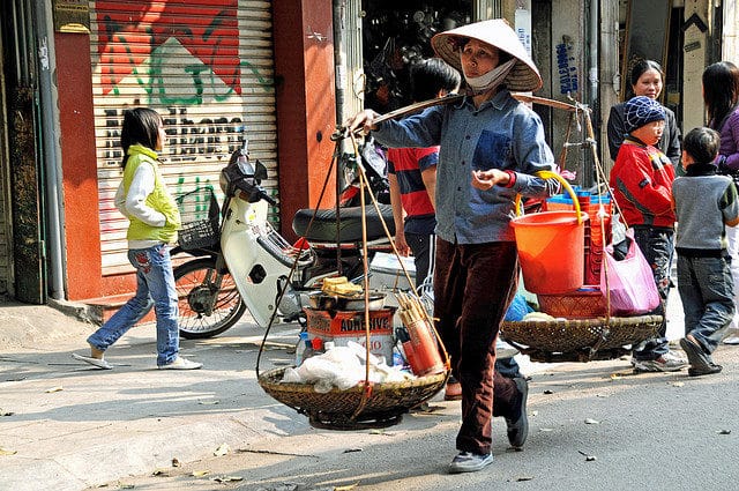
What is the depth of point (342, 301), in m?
8.949
